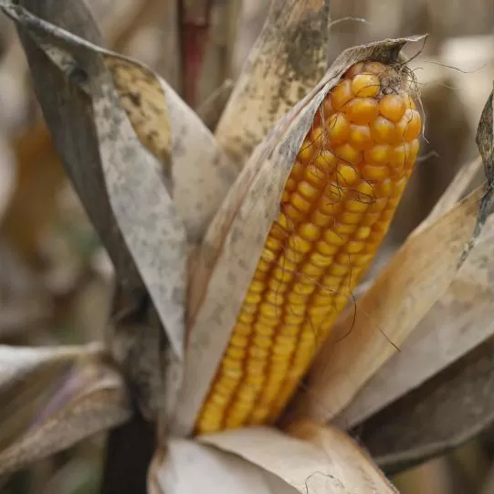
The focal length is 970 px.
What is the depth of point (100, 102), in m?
0.413
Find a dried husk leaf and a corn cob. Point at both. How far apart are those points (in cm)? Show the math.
Dried husk leaf: pixel (247, 235), depth ≈ 39.8 cm
Corn cob: pixel (317, 243), depth ≈ 38.5 cm
Offset in the image plane ≈ 2.9 cm
Depth offset = 39.8 - 38.5 = 1.3 cm
Total distance = sqrt(offset in the image plane^2 + depth offset^2) = sqrt(2.9^2 + 1.3^2) = 3.2 cm
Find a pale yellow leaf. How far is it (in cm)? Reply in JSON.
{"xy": [488, 286], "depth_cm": 44.2}
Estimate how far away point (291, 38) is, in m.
0.417
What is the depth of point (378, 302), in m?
0.434
